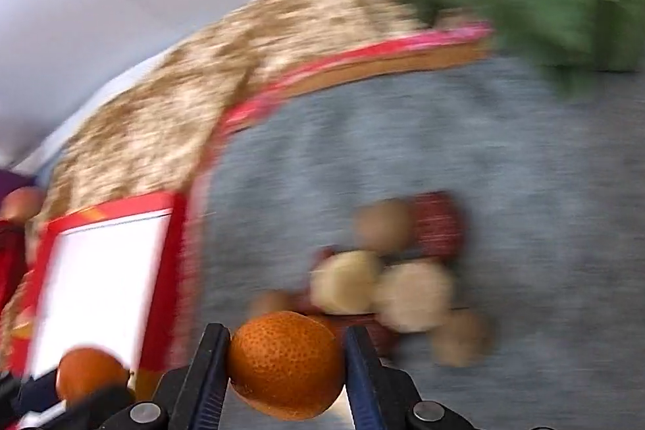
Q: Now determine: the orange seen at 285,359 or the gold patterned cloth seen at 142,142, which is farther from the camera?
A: the gold patterned cloth
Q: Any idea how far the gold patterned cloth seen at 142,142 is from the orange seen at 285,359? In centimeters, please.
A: 30.5 cm
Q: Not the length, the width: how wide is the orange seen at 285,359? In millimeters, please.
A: 34 mm
